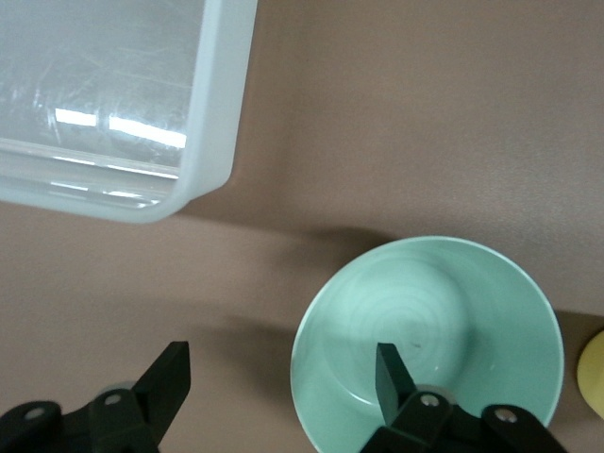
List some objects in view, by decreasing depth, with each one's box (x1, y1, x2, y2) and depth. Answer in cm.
- mint green bowl: [291, 237, 563, 453]; 20.1 cm
- clear plastic container: [0, 0, 257, 222]; 18.6 cm

